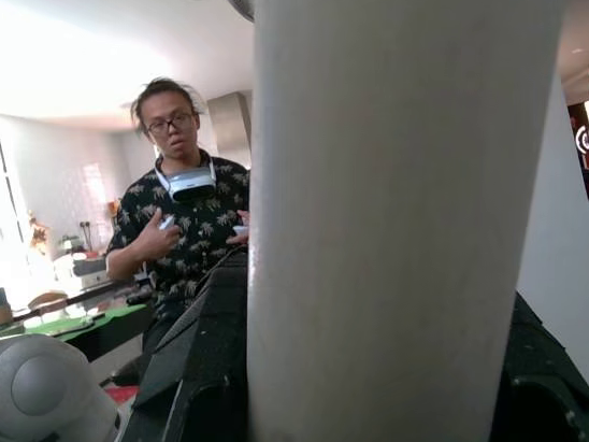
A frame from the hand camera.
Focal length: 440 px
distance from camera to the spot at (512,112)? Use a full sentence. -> The estimated depth of the spot at (512,112) from the camera is 0.053 m.
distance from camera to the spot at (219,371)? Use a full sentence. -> The estimated depth of the spot at (219,371) from the camera is 0.060 m.
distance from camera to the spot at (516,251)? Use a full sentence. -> The estimated depth of the spot at (516,251) from the camera is 0.057 m.
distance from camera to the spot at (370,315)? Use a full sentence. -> The estimated depth of the spot at (370,315) from the camera is 0.053 m.
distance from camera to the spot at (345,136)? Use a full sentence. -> The estimated depth of the spot at (345,136) from the camera is 0.053 m.
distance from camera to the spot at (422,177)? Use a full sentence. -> The estimated depth of the spot at (422,177) from the camera is 0.052 m.
